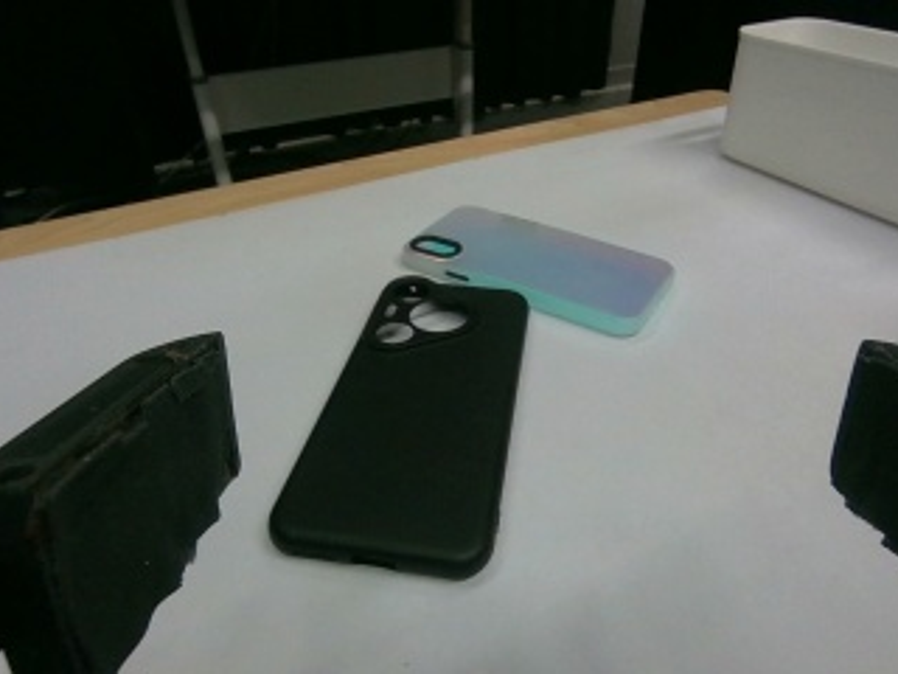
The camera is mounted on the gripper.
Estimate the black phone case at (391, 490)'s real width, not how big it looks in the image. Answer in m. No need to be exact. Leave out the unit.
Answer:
0.07
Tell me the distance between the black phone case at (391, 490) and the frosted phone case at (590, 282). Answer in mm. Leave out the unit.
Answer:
168
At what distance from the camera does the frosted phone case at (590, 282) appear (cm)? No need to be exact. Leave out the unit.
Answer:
33
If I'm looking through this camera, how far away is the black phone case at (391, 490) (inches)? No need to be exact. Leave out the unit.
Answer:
8
